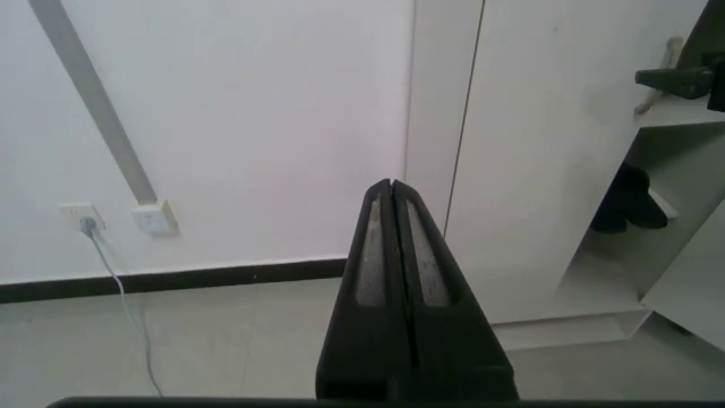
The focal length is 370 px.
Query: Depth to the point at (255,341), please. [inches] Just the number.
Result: 34.6
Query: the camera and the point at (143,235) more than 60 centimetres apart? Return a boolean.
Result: True
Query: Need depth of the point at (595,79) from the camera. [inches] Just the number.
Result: 17.0
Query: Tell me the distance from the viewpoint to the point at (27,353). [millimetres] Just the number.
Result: 852
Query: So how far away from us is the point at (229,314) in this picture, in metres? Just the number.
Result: 0.922
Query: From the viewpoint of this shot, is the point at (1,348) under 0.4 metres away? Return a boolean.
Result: False
